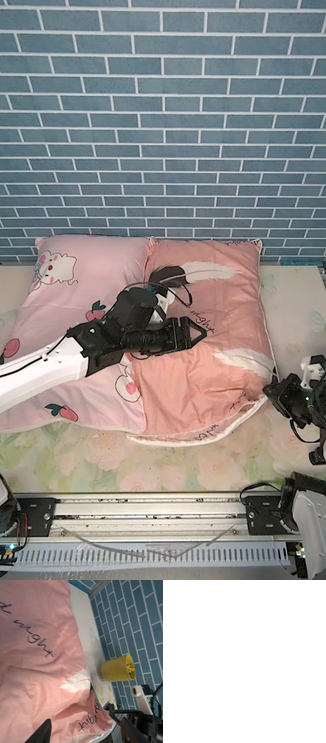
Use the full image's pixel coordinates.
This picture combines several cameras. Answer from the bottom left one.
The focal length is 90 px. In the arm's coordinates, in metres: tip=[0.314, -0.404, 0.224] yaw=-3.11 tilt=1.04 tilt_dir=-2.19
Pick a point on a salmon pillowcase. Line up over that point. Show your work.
Salmon pillowcase: at (15, 672)
Going straight down, the gripper lands at: (44, 705)
Gap right in the picture ≈ -0.053 m
Gap up in the picture ≈ 0.053 m
Picture right, in the arm's axes = (cos(yaw), sin(yaw)) = (cos(-3.11), sin(-3.11)) = (-1.000, -0.032)
Picture up, in the arm's axes = (-sin(yaw), cos(yaw)) = (0.032, -1.000)
Move = gap right × picture right + gap up × picture up = -0.053 × (-1.000, -0.032) + 0.053 × (0.032, -1.000) = (0.055, -0.051) m
Target = tip + move = (0.314, -0.404) + (0.055, -0.051) = (0.369, -0.455) m
Length of the move = √(0.055² + (-0.051)²) = 0.075 m
Lined up before the move (within 0.02 m)? 0.075 ≥ 0.02, so no
